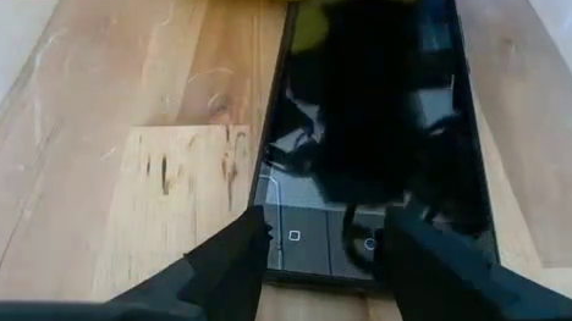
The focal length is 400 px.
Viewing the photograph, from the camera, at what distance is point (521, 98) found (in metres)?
0.177

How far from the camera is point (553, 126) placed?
0.167 metres

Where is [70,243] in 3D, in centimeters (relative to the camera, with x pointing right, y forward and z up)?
(-7.5, 13.6, -2.9)

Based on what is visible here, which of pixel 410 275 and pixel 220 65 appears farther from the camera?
pixel 220 65

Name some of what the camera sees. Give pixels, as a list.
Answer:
- black smartphone (378, 121)

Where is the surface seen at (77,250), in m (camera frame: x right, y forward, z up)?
(-0.071, 0.135, -0.031)

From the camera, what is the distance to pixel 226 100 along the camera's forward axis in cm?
17.5

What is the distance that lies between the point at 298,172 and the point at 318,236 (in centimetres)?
2.6

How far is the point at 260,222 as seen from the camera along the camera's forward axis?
0.314 feet

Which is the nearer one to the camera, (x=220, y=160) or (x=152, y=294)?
(x=152, y=294)

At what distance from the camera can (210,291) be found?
0.202 ft

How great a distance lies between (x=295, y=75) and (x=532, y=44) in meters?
0.123

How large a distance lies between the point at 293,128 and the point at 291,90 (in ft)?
0.067

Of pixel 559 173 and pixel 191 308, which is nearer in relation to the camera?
pixel 191 308

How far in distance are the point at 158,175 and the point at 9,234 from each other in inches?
2.13

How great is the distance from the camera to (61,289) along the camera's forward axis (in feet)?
0.422

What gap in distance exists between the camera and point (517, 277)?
6.7 centimetres

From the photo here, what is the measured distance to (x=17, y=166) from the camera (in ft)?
0.490
